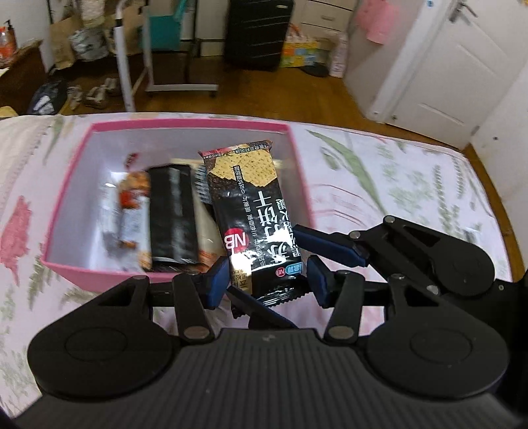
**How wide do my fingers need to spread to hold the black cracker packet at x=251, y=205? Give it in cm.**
Just about 4.9 centimetres.

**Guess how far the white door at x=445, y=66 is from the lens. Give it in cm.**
I'd say 94.4 centimetres.

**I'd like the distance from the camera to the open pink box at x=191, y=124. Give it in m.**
Its depth is about 0.306 metres.

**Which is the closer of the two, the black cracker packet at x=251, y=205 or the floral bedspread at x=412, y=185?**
The black cracker packet is closest.

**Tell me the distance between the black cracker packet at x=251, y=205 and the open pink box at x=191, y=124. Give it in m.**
Approximately 0.193 metres.

